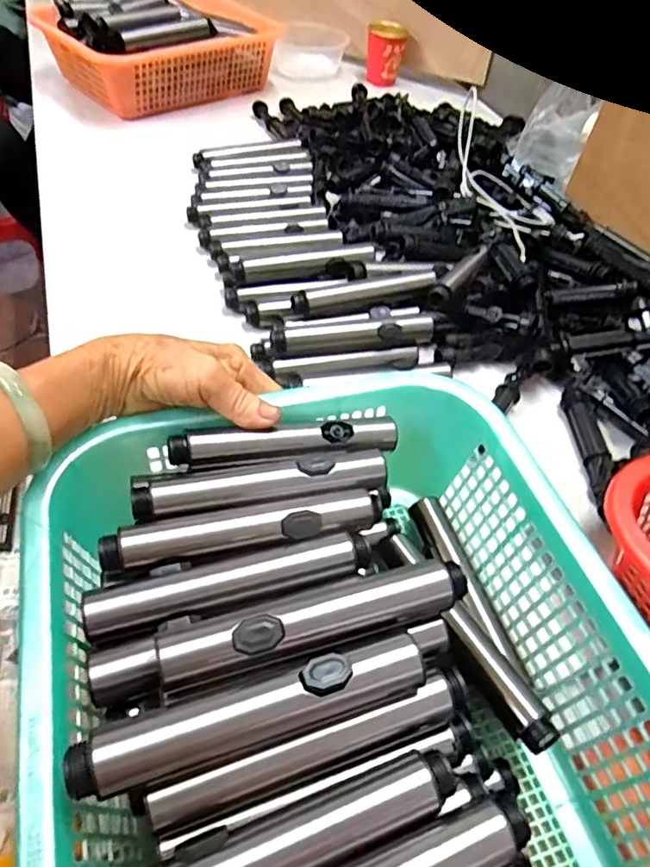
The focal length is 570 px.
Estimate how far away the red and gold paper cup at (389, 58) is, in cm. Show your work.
Edge pixels: (390, 21), (381, 88)
True size ≈ 11.9 cm
Apparent size = sqrt((390 - 381)^2 + (88 - 21)^2) = 68 px
Depth = focal length * true size / apparent size = 570 * 11.9 / 68 = 99.8 cm
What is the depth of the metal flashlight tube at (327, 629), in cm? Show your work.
Edge pixels: (160, 666), (464, 578)
True size ≈ 14.9 cm
Apparent size = sqrt((464 - 160)^2 + (666 - 578)^2) = 316 px
Depth = focal length * true size / apparent size = 570 * 14.9 / 316 = 26.9 cm
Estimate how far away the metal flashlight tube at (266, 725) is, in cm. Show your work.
Edge pixels: (65, 777), (422, 661)
True size ≈ 16.0 cm
Apparent size = sqrt((422 - 65)^2 + (777 - 661)^2) = 375 px
Depth = focal length * true size / apparent size = 570 * 16.0 / 375 = 24.3 cm
